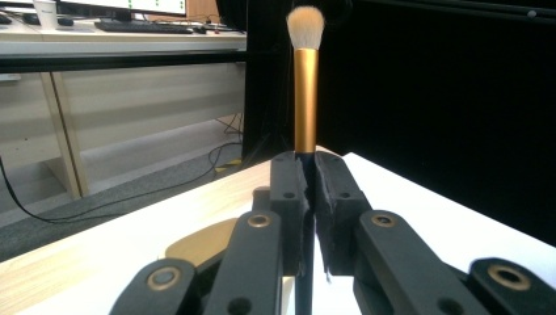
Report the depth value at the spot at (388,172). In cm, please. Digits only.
57.9
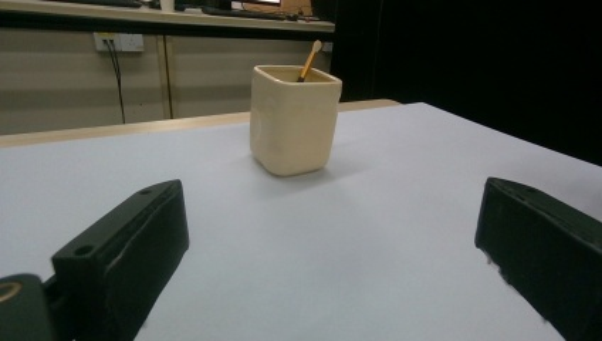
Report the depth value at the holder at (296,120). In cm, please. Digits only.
31.3
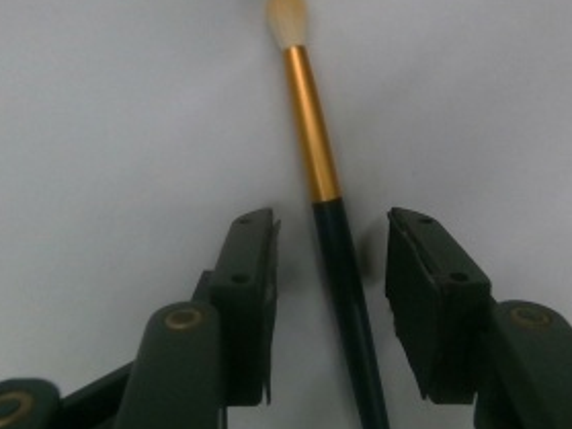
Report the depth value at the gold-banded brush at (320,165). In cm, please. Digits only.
10.3
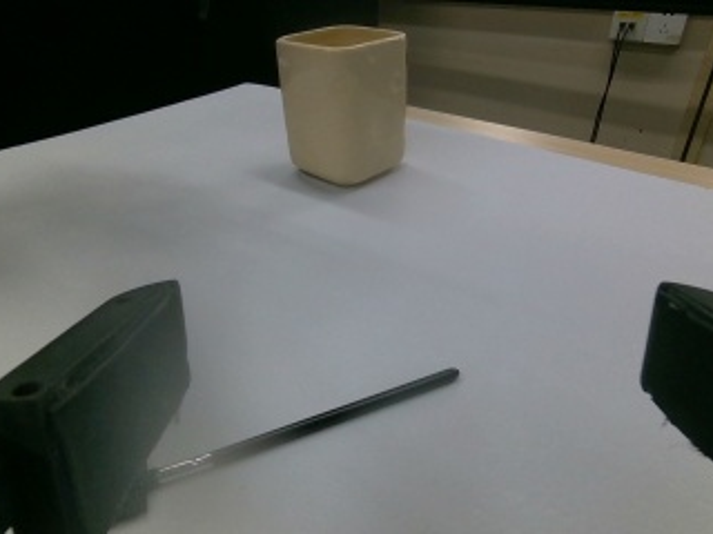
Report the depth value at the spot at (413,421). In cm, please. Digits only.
20.9
